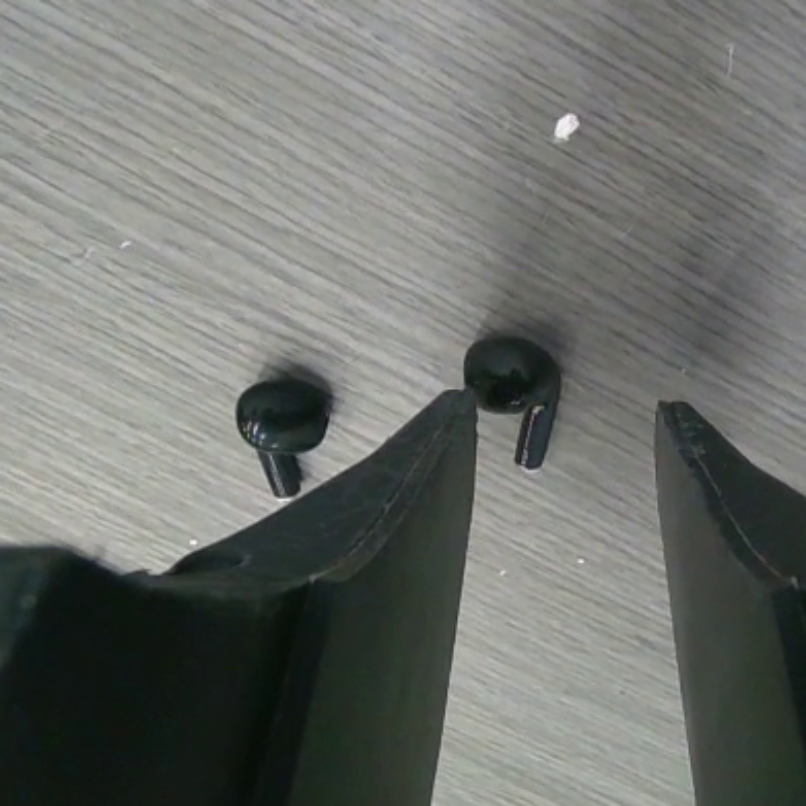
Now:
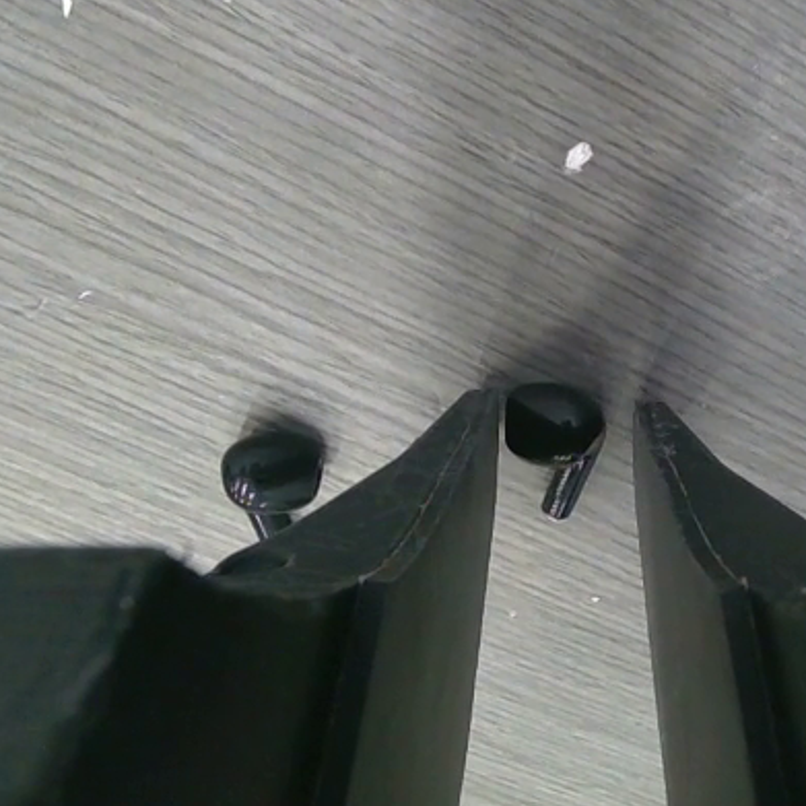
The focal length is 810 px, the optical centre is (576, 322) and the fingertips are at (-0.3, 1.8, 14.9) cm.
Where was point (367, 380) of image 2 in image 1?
[372, 334]
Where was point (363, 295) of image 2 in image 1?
[370, 253]
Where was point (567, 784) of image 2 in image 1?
[553, 751]
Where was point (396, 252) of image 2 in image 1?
[401, 212]
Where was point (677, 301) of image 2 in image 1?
[657, 267]
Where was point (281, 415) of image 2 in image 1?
[293, 365]
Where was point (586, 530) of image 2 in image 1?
[573, 491]
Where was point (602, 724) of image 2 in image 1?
[587, 690]
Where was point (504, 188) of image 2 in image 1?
[498, 154]
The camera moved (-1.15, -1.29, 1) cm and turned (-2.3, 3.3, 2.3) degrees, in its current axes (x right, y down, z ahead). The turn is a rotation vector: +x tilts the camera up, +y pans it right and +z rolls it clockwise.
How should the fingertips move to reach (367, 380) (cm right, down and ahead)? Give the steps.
Same point in image 1: (372, 334)
Lens distortion: small
Without the rotation = (372, 334) rotated by (2.3, -3.3, -2.3) degrees = (322, 311)
Parallax in y = 311 - 380 = -69 px
Pixels from centre = 311 - 322 = -11 px
Depth = (focal length * move down - pixels from centre * move ahead) / parallax = (810 * (-1.29) - (-11) * 1) / (-69) = (-1044.9 - (-11)) / (-69) = -1033.9 / (-69) = 15.0 cm
Right of the camera = (x - centre x) * depth / focal length = (367 - 576) * 15.0 / 810 = -3.9 cm
Down from the camera = (y - centre y) * depth / focal length = (380 - 322) * 15.0 / 810 = 1.1 cm
Offset = (right, down, depth) - fingertips = (-3.9, 1.1, 15.0) - (-0.3, 1.8, 14.9) = (-3.6, -0.7, 0.1) cm
Would closing now pinch that exact spot? maybe
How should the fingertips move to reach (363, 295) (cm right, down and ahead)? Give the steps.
Same point in image 1: (370, 253)
Lens distortion: small
Without the rotation = (370, 253) rotated by (2.3, -3.3, -2.3) degrees = (315, 228)
Parallax in y = 228 - 295 = -67 px
Pixels from centre = 228 - 322 = -94 px
Depth = (focal length * move down - pixels from centre * move ahead) / parallax = (810 * (-1.29) - (-94) * 1) / (-67) = (-1044.9 - (-94)) / (-67) = -950.9 / (-67) = 14.2 cm
Right of the camera = (x - centre x) * depth / focal length = (363 - 576) * 14.2 / 810 = -3.7 cm
Down from the camera = (y - centre y) * depth / focal length = (295 - 322) * 14.2 / 810 = -0.5 cm
Offset = (right, down, depth) - fingertips = (-3.7, -0.5, 14.2) - (-0.3, 1.8, 14.9) = (-3.4, -2.3, -0.7) cm
Would closing now pinch that exact spot? no
